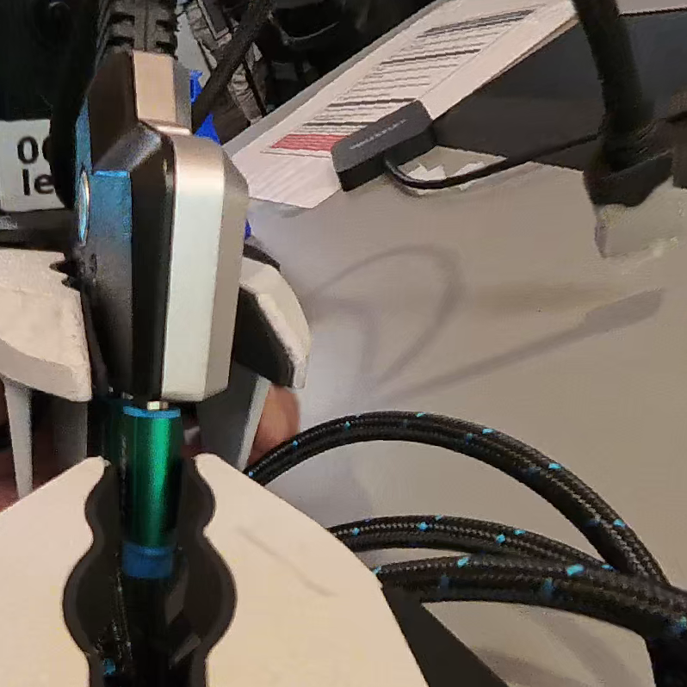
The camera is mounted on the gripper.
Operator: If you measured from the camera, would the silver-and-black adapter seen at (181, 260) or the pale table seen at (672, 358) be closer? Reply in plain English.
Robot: It's the silver-and-black adapter.
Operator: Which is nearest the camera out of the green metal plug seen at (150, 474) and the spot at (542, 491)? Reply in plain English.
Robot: I'd say the green metal plug seen at (150, 474).
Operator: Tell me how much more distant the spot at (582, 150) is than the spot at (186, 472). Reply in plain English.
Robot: It's 28.5cm deeper.
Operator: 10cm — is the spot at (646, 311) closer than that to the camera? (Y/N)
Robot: N
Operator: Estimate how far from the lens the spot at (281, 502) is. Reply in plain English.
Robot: 11.1cm.
